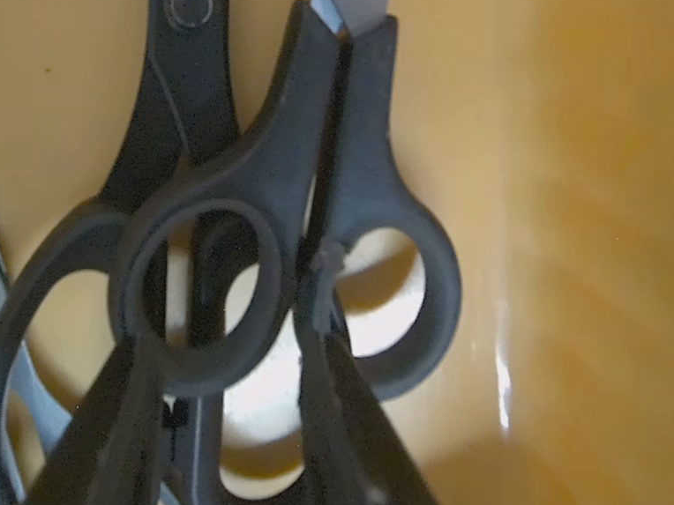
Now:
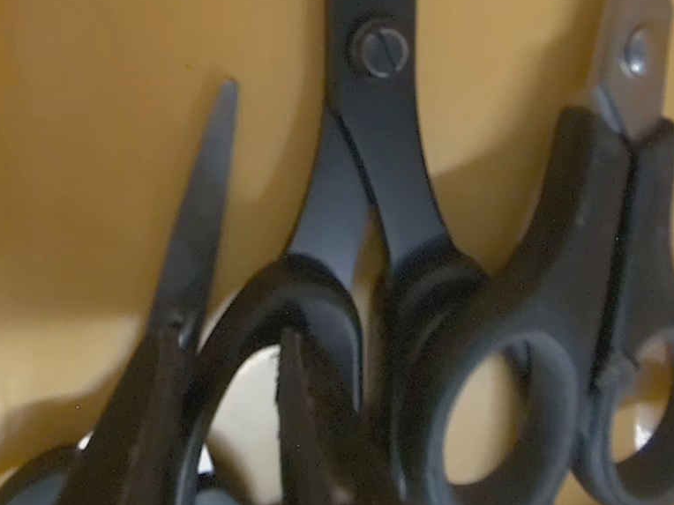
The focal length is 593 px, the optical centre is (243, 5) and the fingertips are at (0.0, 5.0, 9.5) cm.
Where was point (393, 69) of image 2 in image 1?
[200, 21]
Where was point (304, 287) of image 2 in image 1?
[109, 211]
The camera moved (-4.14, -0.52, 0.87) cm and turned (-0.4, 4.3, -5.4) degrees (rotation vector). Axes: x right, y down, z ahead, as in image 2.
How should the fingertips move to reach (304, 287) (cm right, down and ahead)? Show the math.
In image 1: (109, 211)
Lens distortion: small
With the camera's turn undone = (109, 211) rotated by (0.4, -4.3, 5.4) degrees = (43, 195)
Disparity in x = 43 − 304 = -261 px
Pixels from centre = 43 − 243 = -200 px
Depth = (focal length × move right − pixels from centre × move ahead) / disparity = (593 × (-4.14) − (-200) × 0.87) / (-261) = (-2455.02 − (-174)) / (-261) = -2281.02 / (-261) = 8.7 cm
Right of the camera ≈ 0.9 cm
Down from the camera ≈ 3.9 cm
From the fingertips = (right, down, depth) − fingertips = (0.9, 3.9, 8.7) − (0.0, 5.0, 9.5) = (0.9, -1.1, -0.8) cm
If I closed now, would that point be between the fingertips? maybe
